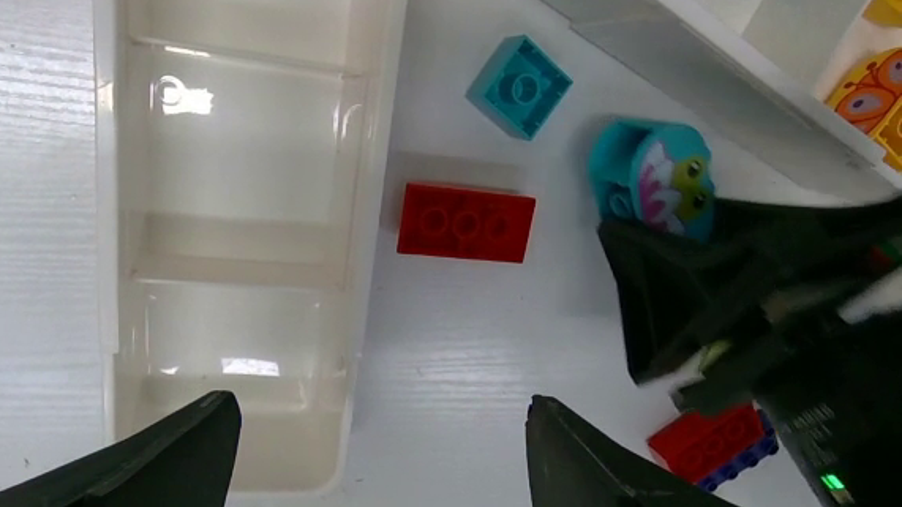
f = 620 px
Q1. Say the gripper slides left. Does it end up farther from the cyan lego located at x=520, y=87? (Y/N)
A1. Y

Q2. which way from the gripper is the red lego located at x=462, y=223 in the image, left or right?
A2. right

Q3. Is the white tray located at x=255, y=63 within a 8.1 cm straight-line reach from the fingertips of the gripper? (Y/N)
A3. N

Q4. From the cyan lego located at x=520, y=87, which vertical direction in the image leads to the red lego located at x=462, y=223? Say up or down.
A4. down

Q5. Does the gripper overshoot the red lego located at x=462, y=223 with its fingertips when it advances 5.7 cm in its pointing direction? (Y/N)
A5. N

